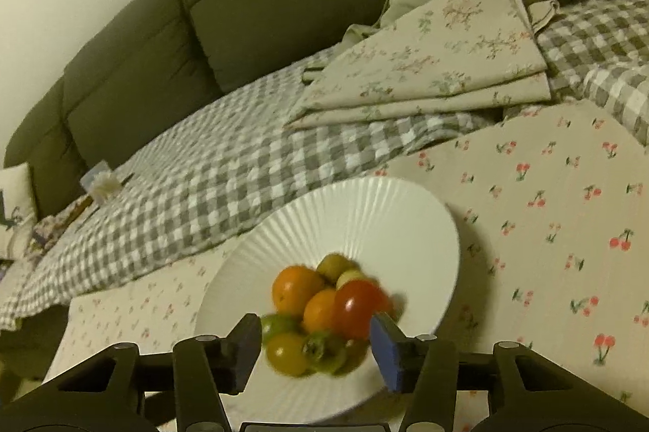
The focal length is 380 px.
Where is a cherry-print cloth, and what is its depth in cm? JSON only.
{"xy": [588, 261], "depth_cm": 18.5}
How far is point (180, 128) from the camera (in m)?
0.848
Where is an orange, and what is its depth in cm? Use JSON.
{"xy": [319, 311], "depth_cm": 23.9}
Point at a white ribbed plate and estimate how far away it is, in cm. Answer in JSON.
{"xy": [392, 227], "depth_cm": 28.2}
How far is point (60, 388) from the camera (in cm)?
6.2
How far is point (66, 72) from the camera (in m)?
1.062
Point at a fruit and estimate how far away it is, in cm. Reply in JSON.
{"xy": [297, 284], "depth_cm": 26.9}
